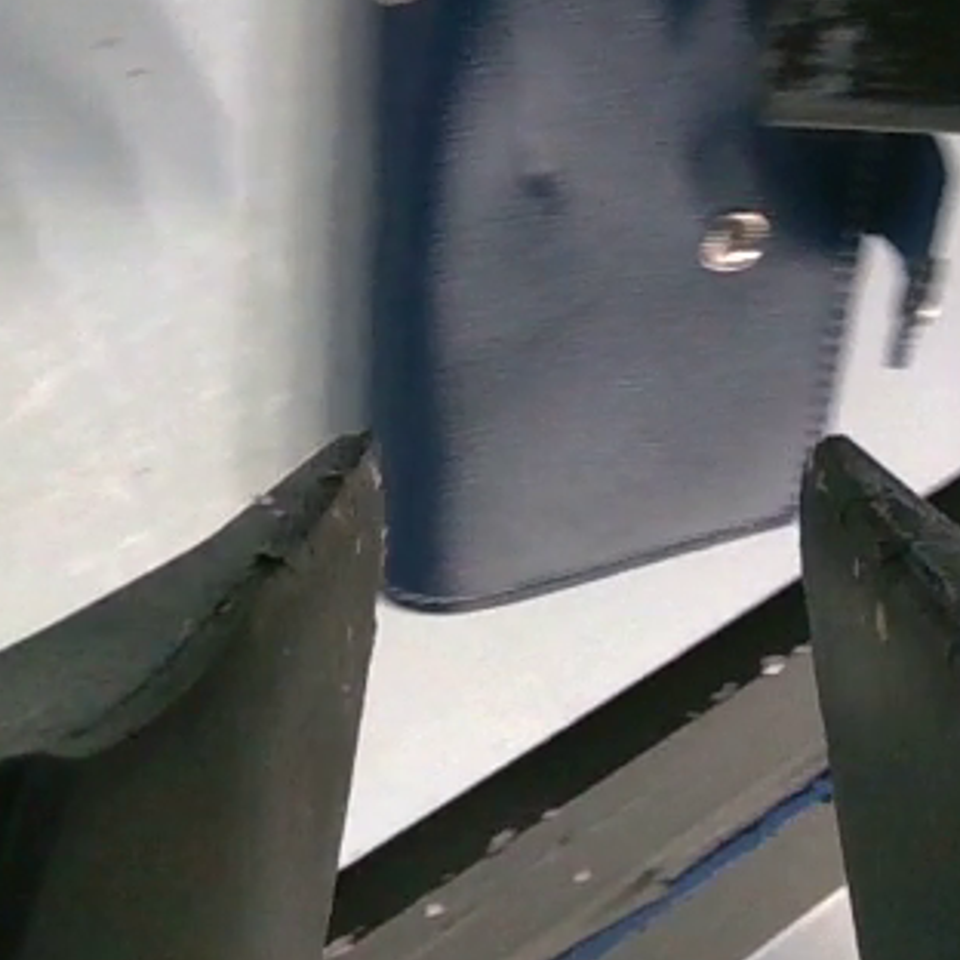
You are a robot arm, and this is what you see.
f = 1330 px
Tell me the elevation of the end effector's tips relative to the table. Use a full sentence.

To bring its tips level with the table, the hand must descend 41 millimetres.

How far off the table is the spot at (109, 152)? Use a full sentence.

Relative to the table, the height of the spot at (109, 152) is 0 millimetres.

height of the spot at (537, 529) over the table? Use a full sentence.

Measured up from the table, the spot at (537, 529) is at 17 millimetres.

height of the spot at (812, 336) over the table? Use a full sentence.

The spot at (812, 336) is 16 millimetres above the table.

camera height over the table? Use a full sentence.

The camera is 134 millimetres above the table.

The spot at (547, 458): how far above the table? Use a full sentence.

The spot at (547, 458) is 16 millimetres above the table.

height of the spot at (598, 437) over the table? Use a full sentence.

The spot at (598, 437) is 16 millimetres above the table.

